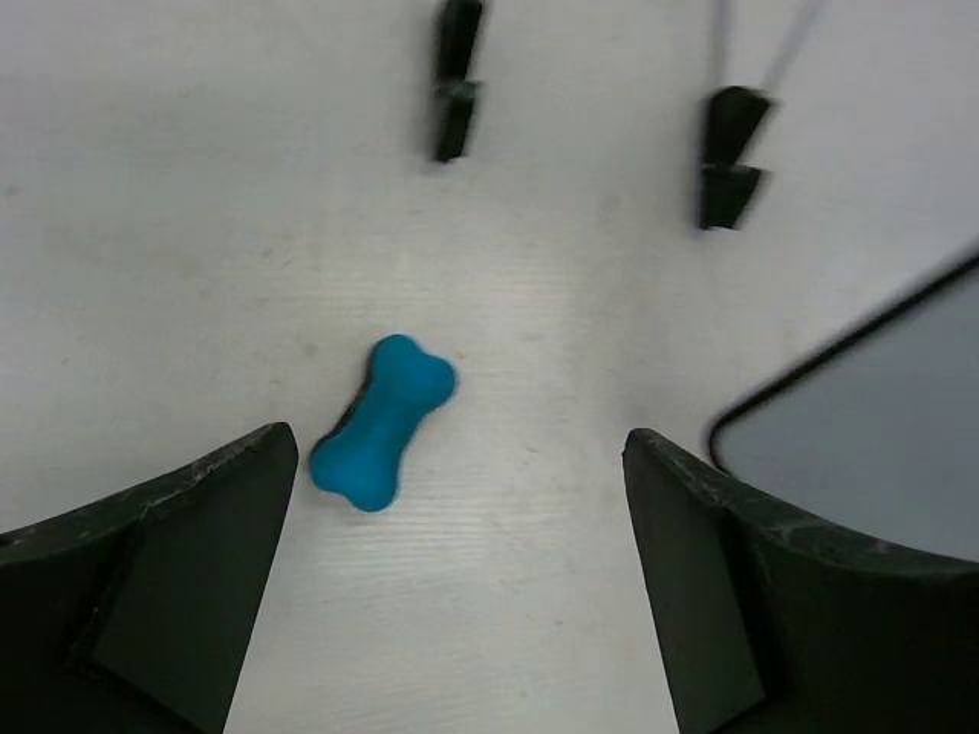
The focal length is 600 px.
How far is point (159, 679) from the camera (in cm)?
8.9
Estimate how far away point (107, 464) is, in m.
0.24
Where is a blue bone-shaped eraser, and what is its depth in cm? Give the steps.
Pixel: (355, 462)
Edges: (341, 495), (422, 351)
Span in pixels = sqrt((422 - 341)^2 + (495 - 351)^2) = 165 px
Actual span ≈ 6.8 cm
Depth = focal length * actual span / span in pixels = 600 * 6.8 / 165 = 24.7 cm
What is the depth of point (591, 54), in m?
0.30
